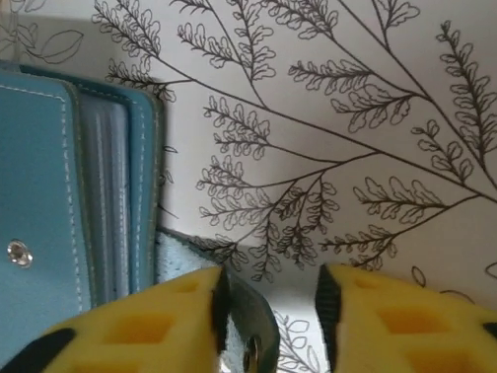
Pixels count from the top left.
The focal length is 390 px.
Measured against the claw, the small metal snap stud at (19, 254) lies left.
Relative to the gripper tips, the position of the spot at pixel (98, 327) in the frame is lower.
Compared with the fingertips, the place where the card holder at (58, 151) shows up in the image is higher.
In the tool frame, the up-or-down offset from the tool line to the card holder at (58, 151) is 29 mm up.
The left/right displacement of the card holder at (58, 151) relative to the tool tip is 53 mm to the left.
